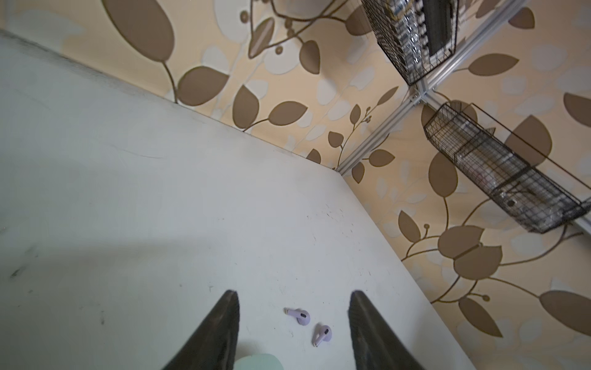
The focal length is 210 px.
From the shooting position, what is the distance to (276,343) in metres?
0.219

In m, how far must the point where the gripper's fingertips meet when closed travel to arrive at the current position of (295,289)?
0.210

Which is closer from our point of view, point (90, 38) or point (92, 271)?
point (92, 271)

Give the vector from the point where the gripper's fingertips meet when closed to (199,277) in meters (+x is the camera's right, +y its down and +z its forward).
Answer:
(-0.096, 0.036, 0.114)

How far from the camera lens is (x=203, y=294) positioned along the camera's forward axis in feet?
0.656

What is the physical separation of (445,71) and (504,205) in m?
0.459

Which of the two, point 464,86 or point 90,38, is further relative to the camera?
point 464,86

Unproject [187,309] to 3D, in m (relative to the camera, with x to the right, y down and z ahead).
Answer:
(-0.095, 0.103, 0.183)

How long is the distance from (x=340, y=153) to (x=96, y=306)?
0.788m

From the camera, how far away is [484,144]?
2.020 ft

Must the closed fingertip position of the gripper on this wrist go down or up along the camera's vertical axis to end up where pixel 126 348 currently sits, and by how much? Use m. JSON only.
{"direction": "down", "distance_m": 0.055}

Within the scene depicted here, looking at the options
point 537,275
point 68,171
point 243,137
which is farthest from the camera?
point 537,275

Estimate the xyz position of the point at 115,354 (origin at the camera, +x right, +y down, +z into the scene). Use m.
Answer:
(-0.121, 0.106, 0.138)

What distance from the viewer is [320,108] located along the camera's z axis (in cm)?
60.1

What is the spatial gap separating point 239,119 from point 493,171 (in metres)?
0.709

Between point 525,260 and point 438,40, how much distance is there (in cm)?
60.8

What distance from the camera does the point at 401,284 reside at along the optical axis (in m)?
0.560

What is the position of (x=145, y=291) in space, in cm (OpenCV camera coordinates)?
(-12.4, 8.3, 17.1)

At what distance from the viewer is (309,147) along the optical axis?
70.8 centimetres

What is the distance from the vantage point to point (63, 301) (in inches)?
5.41

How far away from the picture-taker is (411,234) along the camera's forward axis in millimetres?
741

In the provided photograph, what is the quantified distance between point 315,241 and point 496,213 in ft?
1.970

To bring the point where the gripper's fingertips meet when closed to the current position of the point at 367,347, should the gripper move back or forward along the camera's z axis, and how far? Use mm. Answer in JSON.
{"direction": "back", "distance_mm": 23}

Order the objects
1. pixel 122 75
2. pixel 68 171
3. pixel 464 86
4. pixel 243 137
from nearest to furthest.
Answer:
pixel 68 171 → pixel 122 75 → pixel 243 137 → pixel 464 86

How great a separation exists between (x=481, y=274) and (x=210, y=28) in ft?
2.947

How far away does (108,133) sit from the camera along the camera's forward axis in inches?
9.48
